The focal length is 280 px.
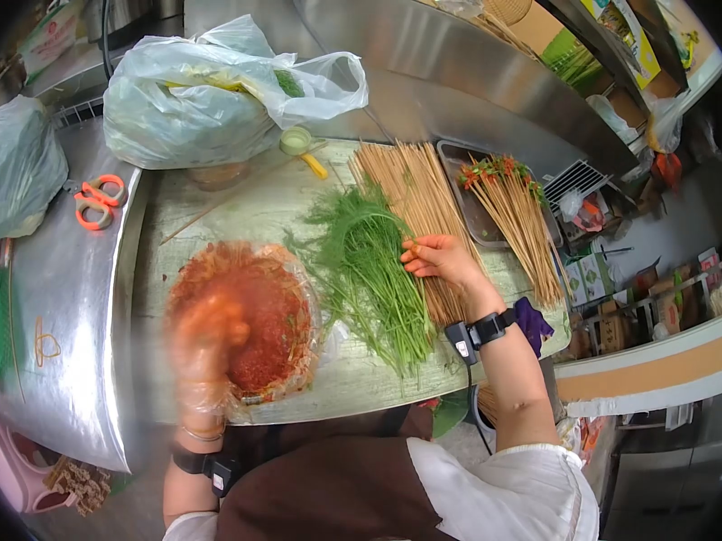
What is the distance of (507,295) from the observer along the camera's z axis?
1.828 ft

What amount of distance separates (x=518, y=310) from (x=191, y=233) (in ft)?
2.130

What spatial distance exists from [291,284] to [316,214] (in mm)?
156

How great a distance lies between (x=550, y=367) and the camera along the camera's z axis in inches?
45.10

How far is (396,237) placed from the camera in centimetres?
47.9

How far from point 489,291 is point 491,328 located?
0.052 metres

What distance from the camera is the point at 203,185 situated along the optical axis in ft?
1.364

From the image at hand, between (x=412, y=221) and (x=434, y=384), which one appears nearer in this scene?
(x=434, y=384)

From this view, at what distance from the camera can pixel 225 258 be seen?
34.6 centimetres

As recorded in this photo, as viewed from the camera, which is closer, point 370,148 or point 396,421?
point 396,421

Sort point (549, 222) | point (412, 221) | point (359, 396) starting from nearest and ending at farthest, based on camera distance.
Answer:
1. point (359, 396)
2. point (412, 221)
3. point (549, 222)

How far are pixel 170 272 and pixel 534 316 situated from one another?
2.295 ft

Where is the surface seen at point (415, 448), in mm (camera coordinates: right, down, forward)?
(60, 193, 251)

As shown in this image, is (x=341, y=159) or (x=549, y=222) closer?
(x=341, y=159)

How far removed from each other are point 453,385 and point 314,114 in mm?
479

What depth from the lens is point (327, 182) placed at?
50.4cm

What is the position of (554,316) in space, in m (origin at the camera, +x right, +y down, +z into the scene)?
(0.505, 0.119, 0.585)

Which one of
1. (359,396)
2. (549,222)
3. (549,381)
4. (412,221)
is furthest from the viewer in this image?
(549,381)

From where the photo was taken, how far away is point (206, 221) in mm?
413

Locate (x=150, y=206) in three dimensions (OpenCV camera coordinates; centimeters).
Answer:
(-37.7, -11.6, 37.8)

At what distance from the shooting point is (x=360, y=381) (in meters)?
0.399

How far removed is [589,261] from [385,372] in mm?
2122

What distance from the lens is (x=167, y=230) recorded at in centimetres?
38.0
